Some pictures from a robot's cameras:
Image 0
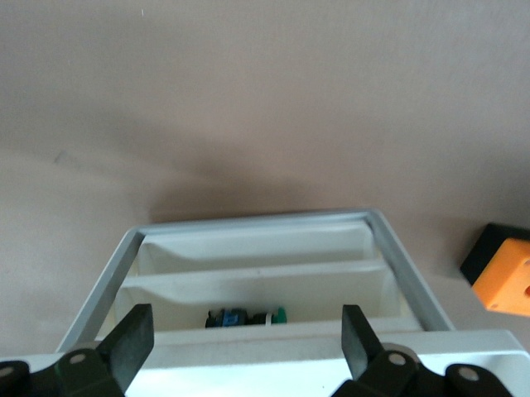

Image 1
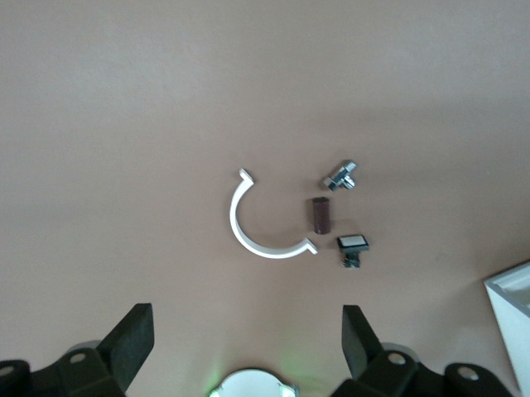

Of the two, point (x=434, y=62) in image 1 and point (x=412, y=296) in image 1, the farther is point (x=412, y=296) in image 1.
